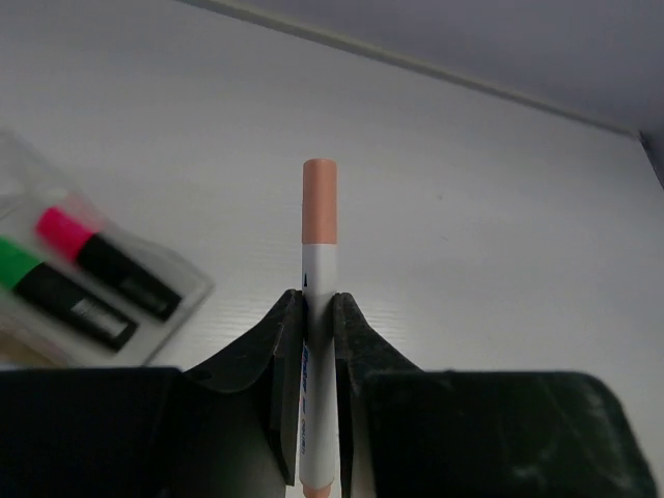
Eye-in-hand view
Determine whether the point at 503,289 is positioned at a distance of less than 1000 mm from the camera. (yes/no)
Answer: yes
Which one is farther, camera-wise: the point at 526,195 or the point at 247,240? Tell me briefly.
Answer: That's the point at 526,195.
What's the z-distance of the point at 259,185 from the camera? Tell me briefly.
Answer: 368 mm from the camera.
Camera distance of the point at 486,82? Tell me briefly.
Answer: Somewhere near 592 mm.
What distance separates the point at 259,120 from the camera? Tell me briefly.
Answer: Approximately 400 mm.
